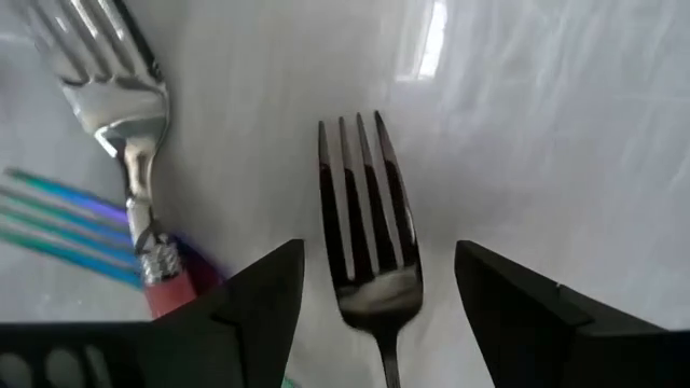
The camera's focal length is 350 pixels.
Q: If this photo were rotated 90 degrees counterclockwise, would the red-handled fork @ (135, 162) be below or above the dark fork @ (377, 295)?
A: below
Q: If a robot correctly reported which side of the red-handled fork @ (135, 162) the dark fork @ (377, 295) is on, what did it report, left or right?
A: right
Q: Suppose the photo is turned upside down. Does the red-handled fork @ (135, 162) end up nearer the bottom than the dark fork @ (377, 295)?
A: yes
